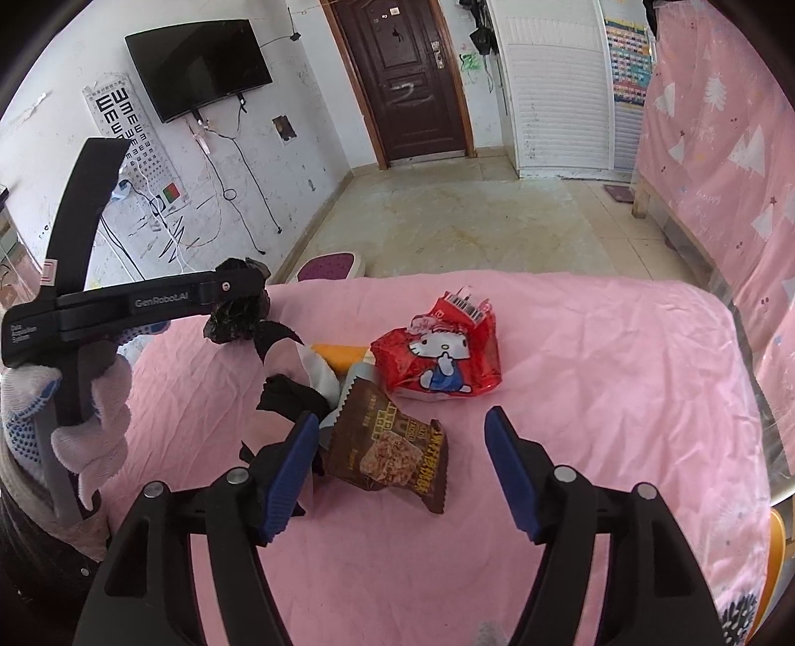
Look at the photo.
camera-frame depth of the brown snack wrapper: 11.9 centimeters
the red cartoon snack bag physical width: 6.4 centimeters
